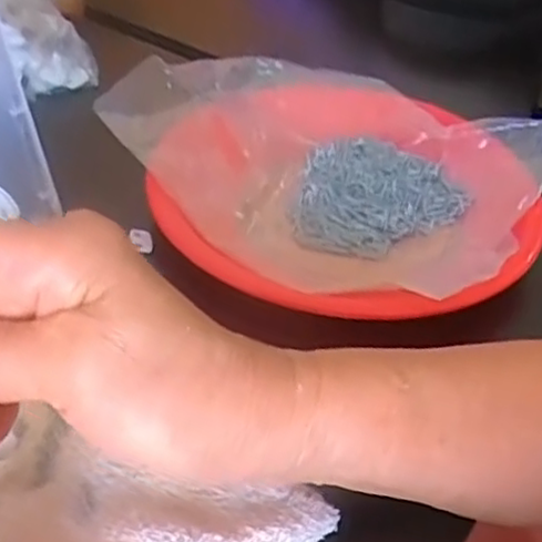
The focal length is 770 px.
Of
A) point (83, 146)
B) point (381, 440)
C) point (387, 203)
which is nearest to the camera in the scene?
point (381, 440)

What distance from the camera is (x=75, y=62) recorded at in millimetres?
578

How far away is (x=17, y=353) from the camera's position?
0.220m

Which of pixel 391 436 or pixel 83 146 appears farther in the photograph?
pixel 83 146

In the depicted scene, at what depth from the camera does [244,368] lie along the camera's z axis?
0.235 meters

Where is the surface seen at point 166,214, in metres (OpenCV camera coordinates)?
(-0.056, -0.029, 0.435)

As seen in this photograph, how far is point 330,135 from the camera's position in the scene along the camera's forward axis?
1.783 feet

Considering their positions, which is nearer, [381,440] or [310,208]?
[381,440]

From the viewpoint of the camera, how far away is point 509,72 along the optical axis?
733mm

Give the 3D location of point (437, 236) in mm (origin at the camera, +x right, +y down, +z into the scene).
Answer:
(102, -20, 469)

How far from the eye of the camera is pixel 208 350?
0.227 m

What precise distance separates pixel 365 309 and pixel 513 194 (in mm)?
154

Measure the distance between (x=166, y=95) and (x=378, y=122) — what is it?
0.158m

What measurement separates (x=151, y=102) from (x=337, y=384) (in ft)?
0.878

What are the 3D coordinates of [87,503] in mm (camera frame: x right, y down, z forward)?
(-72, 91, 293)

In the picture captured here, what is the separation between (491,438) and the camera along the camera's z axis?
0.271 metres

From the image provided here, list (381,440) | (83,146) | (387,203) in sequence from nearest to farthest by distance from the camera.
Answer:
1. (381,440)
2. (387,203)
3. (83,146)

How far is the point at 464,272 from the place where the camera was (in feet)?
1.417

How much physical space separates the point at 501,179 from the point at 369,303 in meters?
0.161

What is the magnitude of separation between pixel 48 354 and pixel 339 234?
0.864 feet

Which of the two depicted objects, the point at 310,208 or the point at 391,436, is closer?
the point at 391,436

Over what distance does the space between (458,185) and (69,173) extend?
11.38 inches

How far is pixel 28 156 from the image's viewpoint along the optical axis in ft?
1.363
